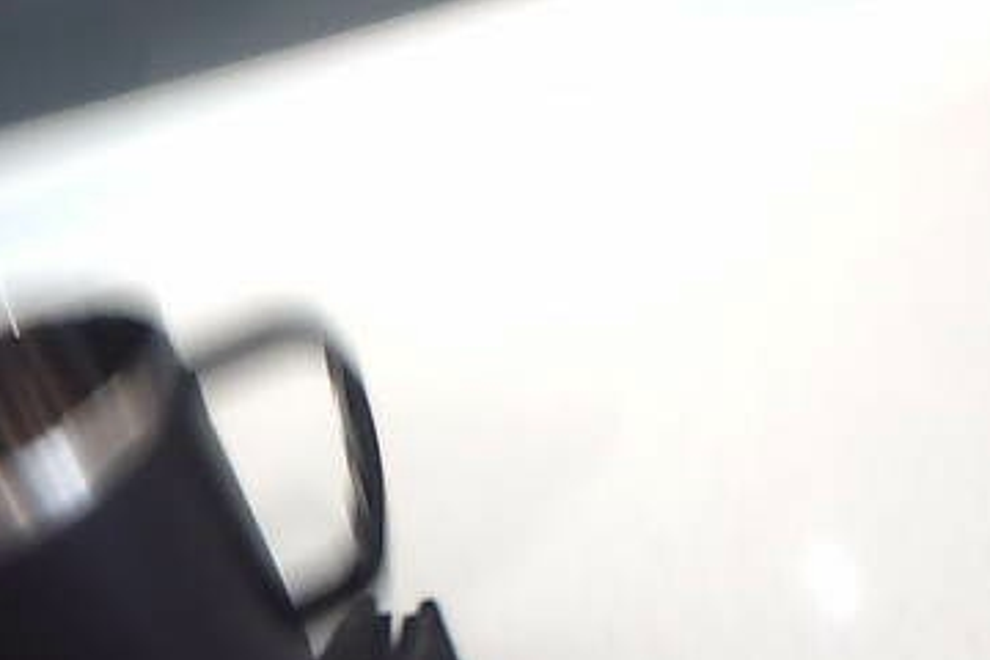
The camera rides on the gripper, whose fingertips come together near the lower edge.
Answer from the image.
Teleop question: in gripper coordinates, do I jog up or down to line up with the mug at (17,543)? down
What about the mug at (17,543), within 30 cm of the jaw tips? yes
